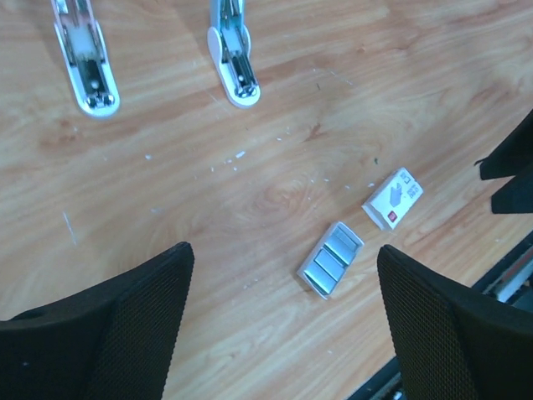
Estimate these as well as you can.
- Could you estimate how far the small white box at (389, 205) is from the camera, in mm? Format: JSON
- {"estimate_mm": 318}
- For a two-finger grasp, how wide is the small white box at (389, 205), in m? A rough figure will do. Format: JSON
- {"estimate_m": 0.03}
